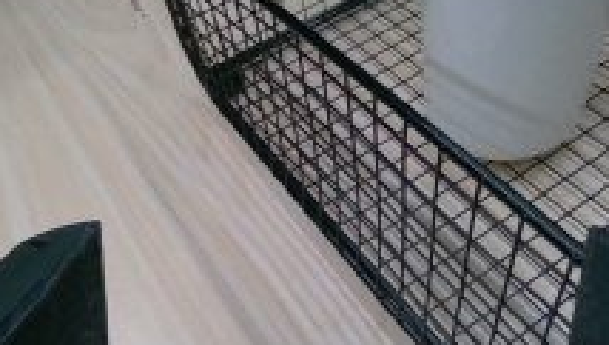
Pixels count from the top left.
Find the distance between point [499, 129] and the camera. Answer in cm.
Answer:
24.6
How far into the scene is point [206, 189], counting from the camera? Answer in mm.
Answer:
287
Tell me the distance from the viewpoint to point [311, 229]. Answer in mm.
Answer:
265
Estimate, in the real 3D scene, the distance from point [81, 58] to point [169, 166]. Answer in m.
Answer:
0.121
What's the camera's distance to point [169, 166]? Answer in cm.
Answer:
30.1
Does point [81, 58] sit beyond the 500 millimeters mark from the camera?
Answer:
no
